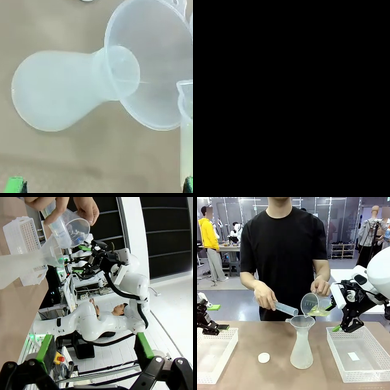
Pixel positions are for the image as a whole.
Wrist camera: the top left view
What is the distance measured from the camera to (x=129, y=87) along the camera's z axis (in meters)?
0.266

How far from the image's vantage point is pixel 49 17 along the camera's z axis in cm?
41.7

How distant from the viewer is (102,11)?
18.14 inches

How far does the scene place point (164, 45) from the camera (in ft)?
0.849

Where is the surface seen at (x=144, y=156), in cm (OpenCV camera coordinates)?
(7.5, 9.3, 47.4)

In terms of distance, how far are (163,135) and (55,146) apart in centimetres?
19.1

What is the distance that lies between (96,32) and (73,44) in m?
0.043

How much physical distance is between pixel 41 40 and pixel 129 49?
17.6 cm

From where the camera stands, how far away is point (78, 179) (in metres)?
0.413

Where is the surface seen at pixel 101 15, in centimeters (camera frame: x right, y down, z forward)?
(0.7, -12.2, 46.0)

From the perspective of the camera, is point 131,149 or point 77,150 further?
point 131,149

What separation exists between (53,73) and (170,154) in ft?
0.802

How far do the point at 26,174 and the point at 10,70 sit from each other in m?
0.133

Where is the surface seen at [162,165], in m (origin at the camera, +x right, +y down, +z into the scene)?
(0.108, 0.112, 0.491)

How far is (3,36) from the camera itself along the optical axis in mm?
381

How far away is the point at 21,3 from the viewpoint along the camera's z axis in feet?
1.303

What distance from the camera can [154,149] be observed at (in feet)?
1.594

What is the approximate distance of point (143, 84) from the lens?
273mm

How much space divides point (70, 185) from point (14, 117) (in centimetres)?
12.0
